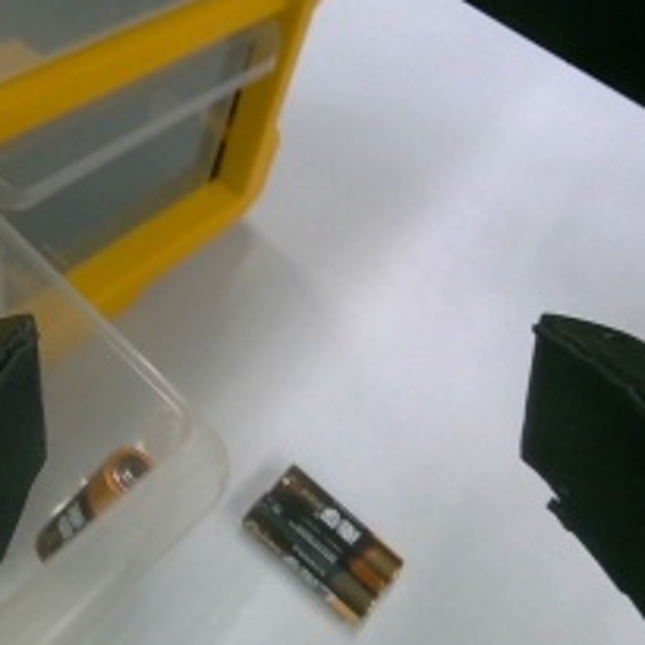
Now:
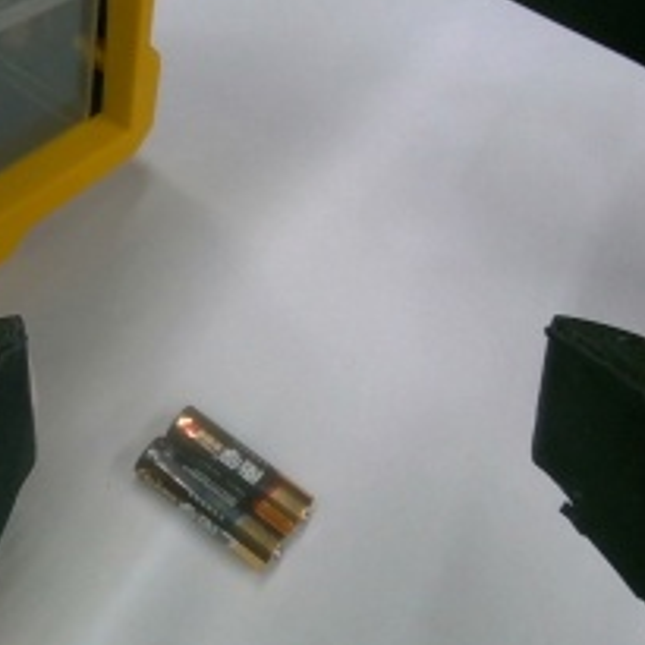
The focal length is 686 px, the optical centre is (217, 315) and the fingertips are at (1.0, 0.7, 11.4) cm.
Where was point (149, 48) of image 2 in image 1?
[274, 131]
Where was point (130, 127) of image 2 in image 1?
[244, 195]
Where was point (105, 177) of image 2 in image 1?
[215, 236]
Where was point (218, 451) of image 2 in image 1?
[319, 510]
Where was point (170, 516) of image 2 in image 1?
[275, 567]
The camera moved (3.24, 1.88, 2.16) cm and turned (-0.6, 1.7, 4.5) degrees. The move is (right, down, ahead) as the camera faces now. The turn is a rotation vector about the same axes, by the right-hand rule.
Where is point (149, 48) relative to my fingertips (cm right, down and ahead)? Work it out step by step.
Same point in image 1: (274, 131)
Lens distortion: small
With the camera's turn undone = (274, 131) rotated by (0.6, -1.7, -4.5) degrees = (239, 120)
Parallax in x = 239 - 149 = 90 px
Pixels from centre = 239 - 217 = 22 px
Depth = (focal length * move right - pixels from centre * move ahead) / parallax = (686 * 3.24 - 22 * 2.16) / 90 = (2222.64 - 47.52) / 90 = 2175.12 / 90 = 24.2 cm
Right of the camera = (x - centre x) * depth / focal length = (149 - 217) * 24.2 / 686 = -2.4 cm
Down from the camera = (y - centre y) * depth / focal length = (48 - 315) * 24.2 / 686 = -9.4 cm
Offset = (right, down, depth) - fingertips = (-2.4, -9.4, 24.2) - (1.0, 0.7, 11.4) = (-3.4, -10.1, 12.8) cm
Would closing now pinch that exact spot? no
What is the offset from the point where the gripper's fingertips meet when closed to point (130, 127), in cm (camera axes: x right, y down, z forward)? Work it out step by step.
Same point in image 1: (244, 195)
Lens distortion: small
With the camera's turn undone = (244, 195) rotated by (0.6, -1.7, -4.5) degrees = (214, 187)
Parallax in x = 214 - 130 = 84 px
Pixels from centre = 214 - 217 = -3 px
Depth = (focal length * move right - pixels from centre * move ahead) / parallax = (686 * 3.24 - (-3) * 2.16) / 84 = (2222.64 - (-6.48)) / 84 = 2229.12 / 84 = 26.5 cm
Right of the camera = (x - centre x) * depth / focal length = (130 - 217) * 26.5 / 686 = -3.4 cm
Down from the camera = (y - centre y) * depth / focal length = (127 - 315) * 26.5 / 686 = -7.3 cm
Offset = (right, down, depth) - fingertips = (-3.4, -7.3, 26.5) - (1.0, 0.7, 11.4) = (-4.4, -8.0, 15.1) cm
Would closing now pinch that exact spot? no
